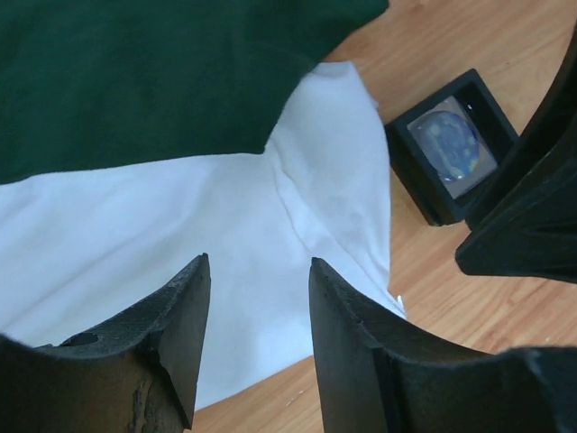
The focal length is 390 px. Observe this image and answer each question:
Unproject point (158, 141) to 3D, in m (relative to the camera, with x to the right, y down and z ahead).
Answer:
(-0.062, -0.036, 0.181)

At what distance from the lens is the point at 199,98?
183 mm

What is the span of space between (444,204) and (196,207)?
0.451 feet

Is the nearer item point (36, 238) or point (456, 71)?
point (36, 238)

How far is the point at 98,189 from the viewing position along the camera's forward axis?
7.16 inches

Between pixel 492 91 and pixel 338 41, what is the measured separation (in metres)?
0.11

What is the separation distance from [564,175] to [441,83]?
15.7 centimetres

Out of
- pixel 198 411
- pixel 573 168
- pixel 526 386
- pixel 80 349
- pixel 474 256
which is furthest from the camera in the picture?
pixel 198 411

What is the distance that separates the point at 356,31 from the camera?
248 millimetres

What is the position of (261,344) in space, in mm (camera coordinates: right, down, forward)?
(-15, 70, 213)

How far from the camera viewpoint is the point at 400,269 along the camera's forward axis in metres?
0.24

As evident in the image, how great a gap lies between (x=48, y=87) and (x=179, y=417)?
7.00 inches

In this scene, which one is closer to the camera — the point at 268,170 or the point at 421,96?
the point at 268,170

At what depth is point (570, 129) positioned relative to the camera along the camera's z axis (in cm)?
12.0

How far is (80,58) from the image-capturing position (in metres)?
0.19

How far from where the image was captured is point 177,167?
18.1 cm

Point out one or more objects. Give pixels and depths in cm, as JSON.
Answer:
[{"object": "garment", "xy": [144, 225], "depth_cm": 18.0}]

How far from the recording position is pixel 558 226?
0.14 metres
